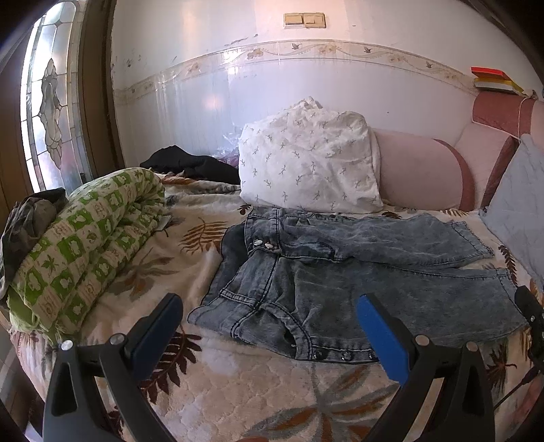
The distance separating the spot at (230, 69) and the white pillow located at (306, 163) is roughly 24.6 inches.
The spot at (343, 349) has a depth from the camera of 7.4 inches.
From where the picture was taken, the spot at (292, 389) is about 6.9 inches away.
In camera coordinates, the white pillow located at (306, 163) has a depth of 18.8 inches.
